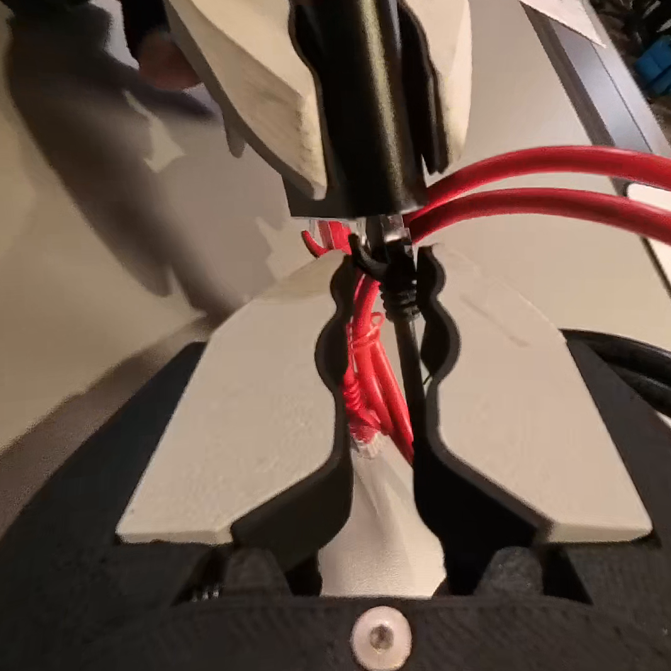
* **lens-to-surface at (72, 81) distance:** 0.21 meters.
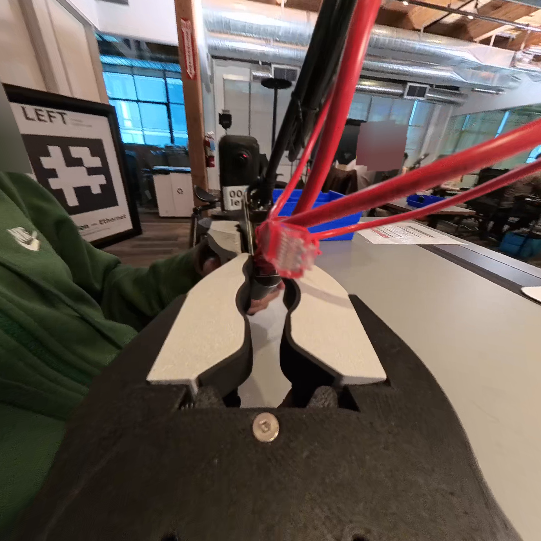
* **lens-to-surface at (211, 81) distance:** 4.84 meters.
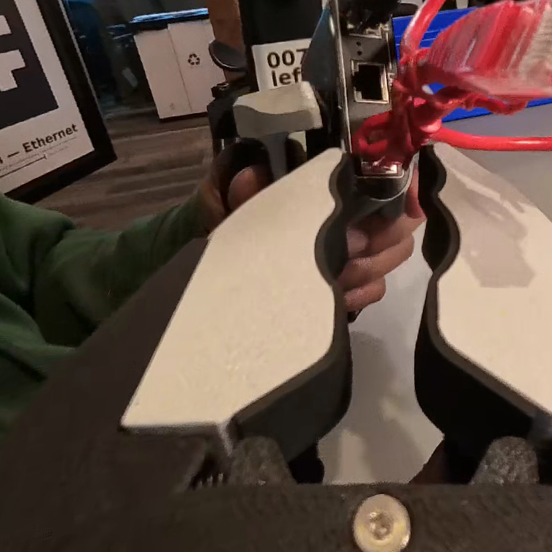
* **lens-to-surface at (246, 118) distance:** 0.18 meters.
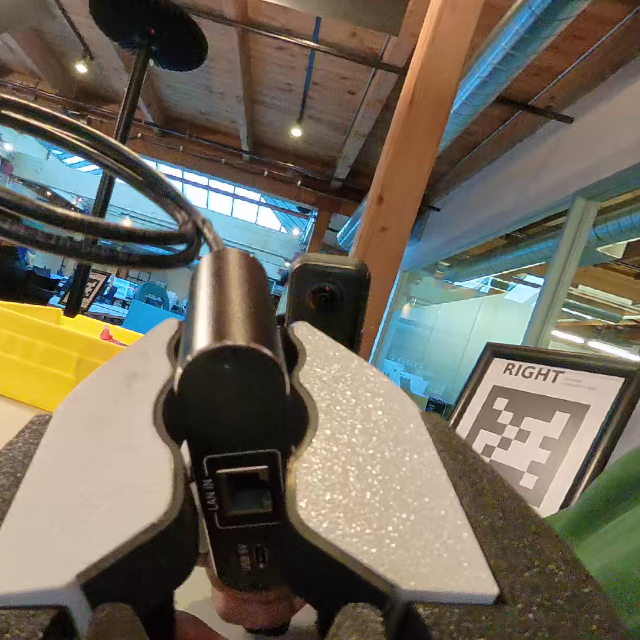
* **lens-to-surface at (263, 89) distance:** 5.09 meters.
